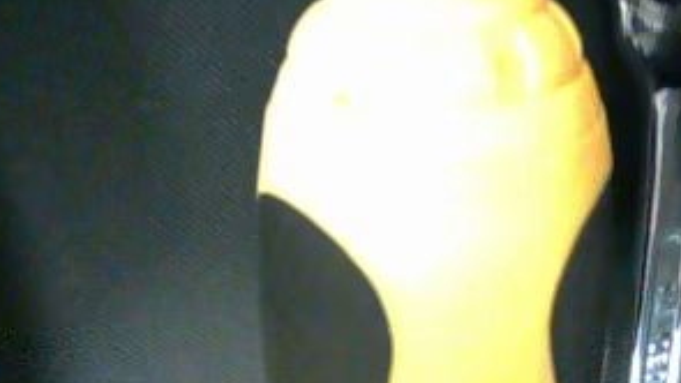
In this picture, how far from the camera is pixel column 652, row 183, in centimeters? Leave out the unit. 11.5
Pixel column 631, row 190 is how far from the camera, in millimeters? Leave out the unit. 118
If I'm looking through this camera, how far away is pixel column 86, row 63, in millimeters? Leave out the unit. 115
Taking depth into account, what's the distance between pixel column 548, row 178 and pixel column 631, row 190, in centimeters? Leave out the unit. 6.6
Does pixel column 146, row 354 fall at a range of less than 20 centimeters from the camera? yes
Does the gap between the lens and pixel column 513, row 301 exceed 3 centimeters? yes
